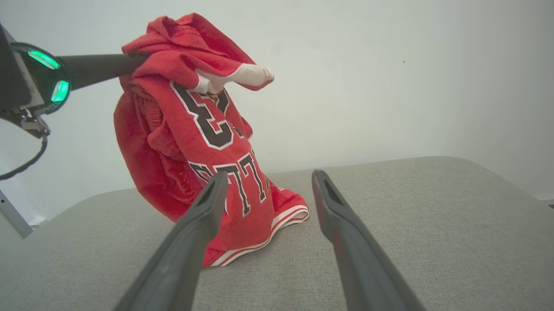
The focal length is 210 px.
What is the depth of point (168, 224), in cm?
39.8
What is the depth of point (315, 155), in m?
0.675
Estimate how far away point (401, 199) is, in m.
0.353
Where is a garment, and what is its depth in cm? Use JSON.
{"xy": [183, 131], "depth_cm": 19.5}
